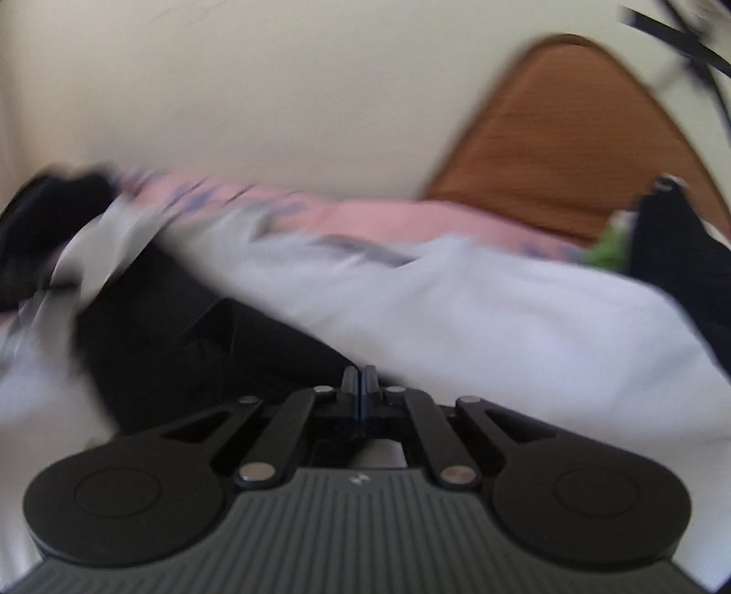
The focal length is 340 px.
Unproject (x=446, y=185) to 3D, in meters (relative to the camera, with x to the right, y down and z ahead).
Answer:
(0.083, -0.100, 0.302)

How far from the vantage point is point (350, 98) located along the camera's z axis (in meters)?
0.274

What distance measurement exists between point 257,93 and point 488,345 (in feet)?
1.003

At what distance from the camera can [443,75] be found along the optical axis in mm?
239

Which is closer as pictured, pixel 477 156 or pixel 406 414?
pixel 406 414

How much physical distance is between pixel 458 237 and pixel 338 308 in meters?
0.129

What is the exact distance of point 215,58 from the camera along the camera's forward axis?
0.266 meters

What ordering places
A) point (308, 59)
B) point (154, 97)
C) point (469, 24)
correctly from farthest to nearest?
1. point (154, 97)
2. point (308, 59)
3. point (469, 24)

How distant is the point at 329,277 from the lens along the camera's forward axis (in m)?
0.270

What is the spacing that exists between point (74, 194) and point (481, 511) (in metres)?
0.430

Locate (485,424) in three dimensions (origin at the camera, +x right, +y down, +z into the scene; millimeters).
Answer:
(31, 31, 73)

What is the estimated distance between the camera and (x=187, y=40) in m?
0.253

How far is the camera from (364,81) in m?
0.260

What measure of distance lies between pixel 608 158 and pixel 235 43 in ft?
1.185

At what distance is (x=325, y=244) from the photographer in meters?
0.302

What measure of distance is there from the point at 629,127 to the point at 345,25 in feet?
0.851

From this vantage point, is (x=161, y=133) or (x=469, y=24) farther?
(x=161, y=133)

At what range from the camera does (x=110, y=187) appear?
0.319 metres

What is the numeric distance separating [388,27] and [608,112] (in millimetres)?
198

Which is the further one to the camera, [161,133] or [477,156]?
[161,133]

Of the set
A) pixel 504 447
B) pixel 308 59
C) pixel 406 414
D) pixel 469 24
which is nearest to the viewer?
pixel 504 447

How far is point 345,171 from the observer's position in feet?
1.075

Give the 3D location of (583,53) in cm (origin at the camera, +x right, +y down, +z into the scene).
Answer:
(18.4, -19.5, 17.9)
